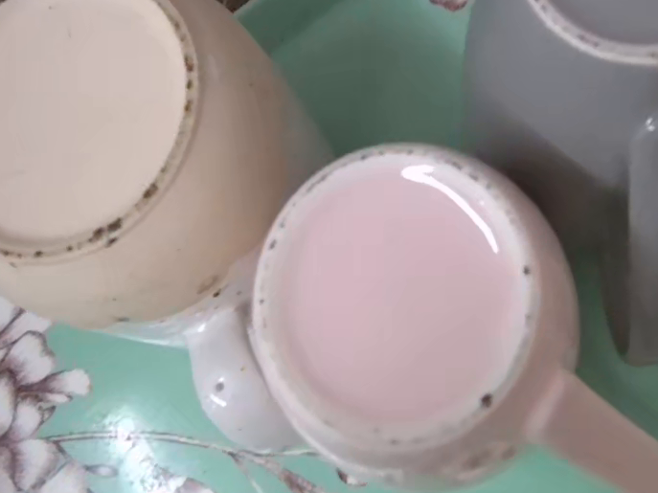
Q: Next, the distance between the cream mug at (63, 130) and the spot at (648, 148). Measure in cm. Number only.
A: 12.8
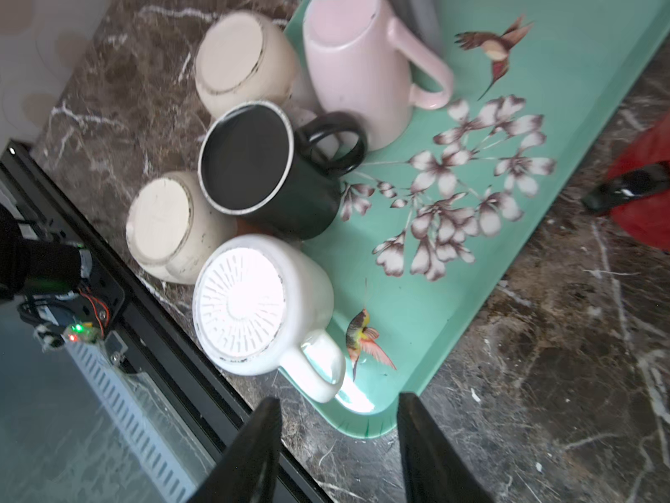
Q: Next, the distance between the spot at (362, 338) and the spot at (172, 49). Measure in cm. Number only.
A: 43.9
